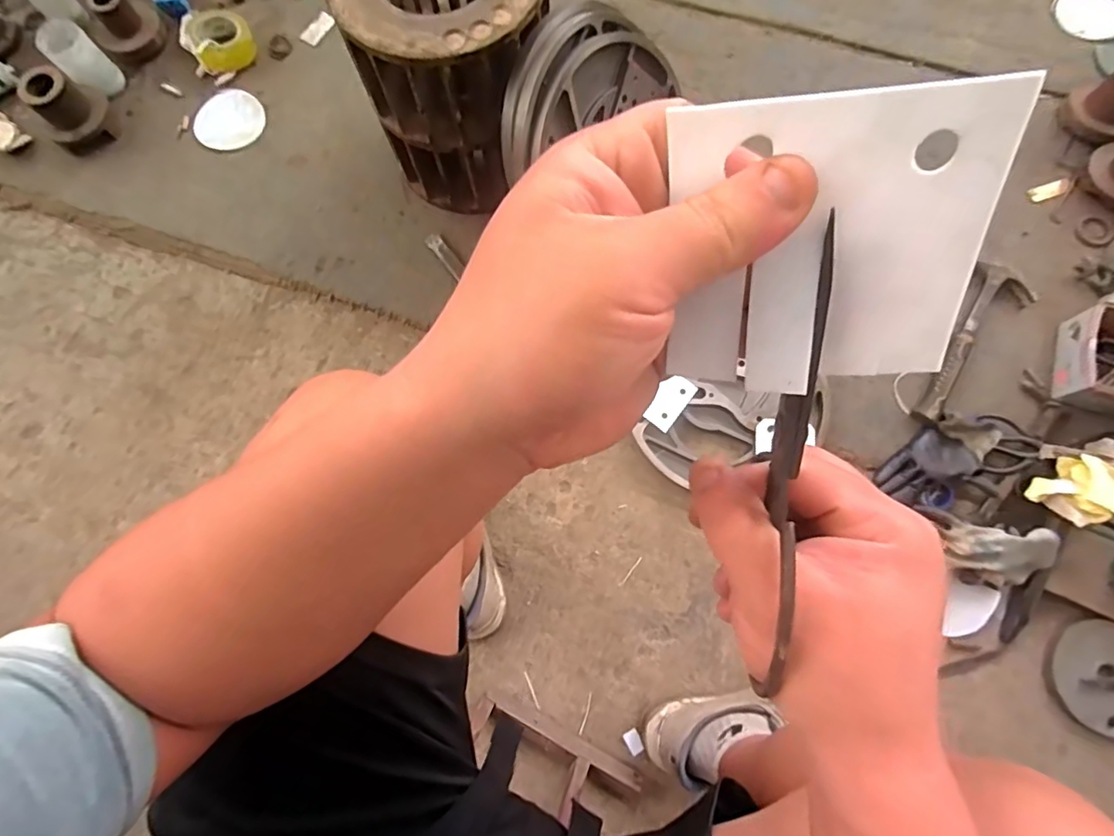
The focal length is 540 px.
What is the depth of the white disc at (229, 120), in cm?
100.8
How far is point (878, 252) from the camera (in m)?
0.16
